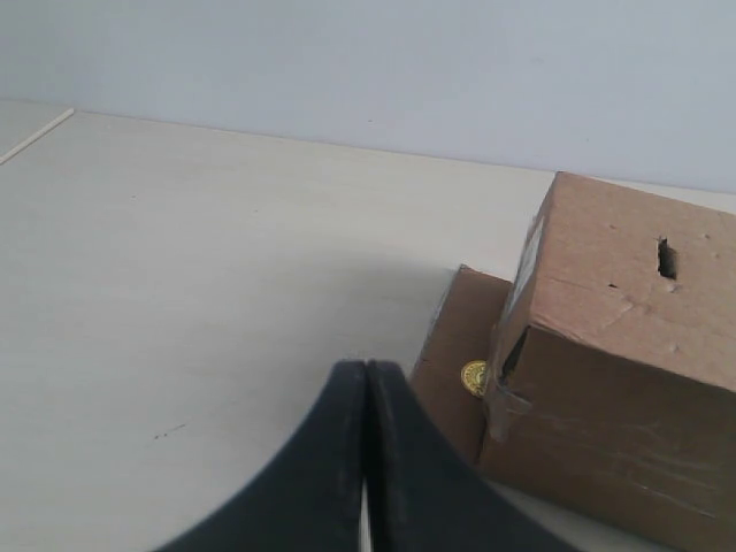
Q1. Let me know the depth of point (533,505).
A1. approximately 12.2 inches

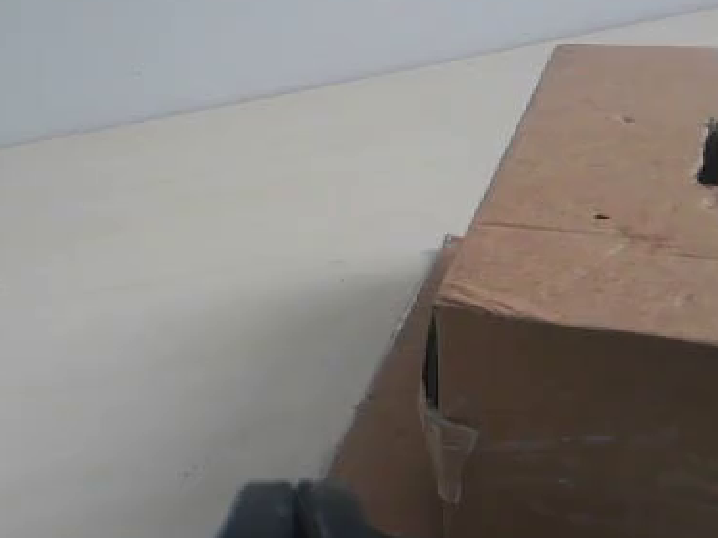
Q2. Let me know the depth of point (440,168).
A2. approximately 22.2 inches

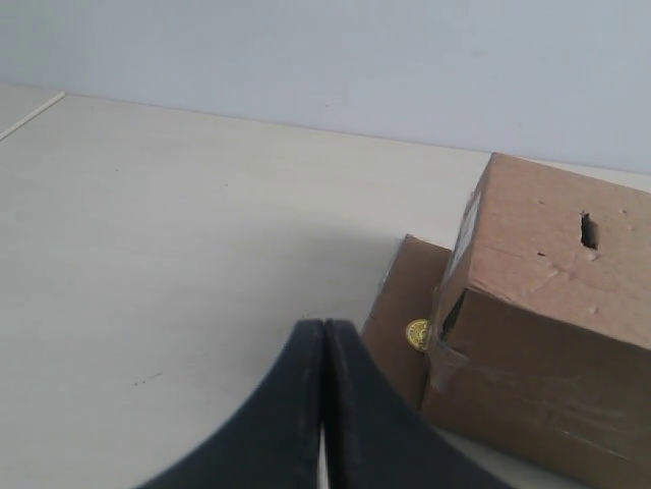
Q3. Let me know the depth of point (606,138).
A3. approximately 26.1 inches

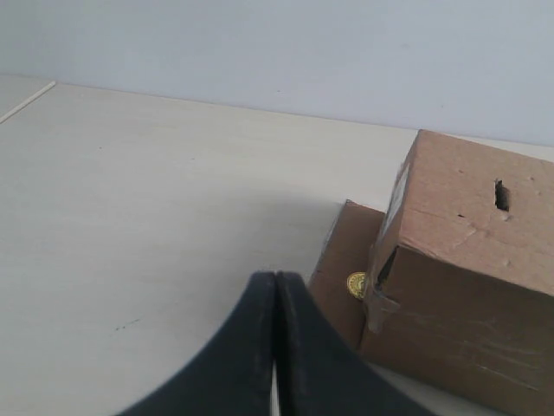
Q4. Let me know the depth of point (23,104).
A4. approximately 24.0 inches

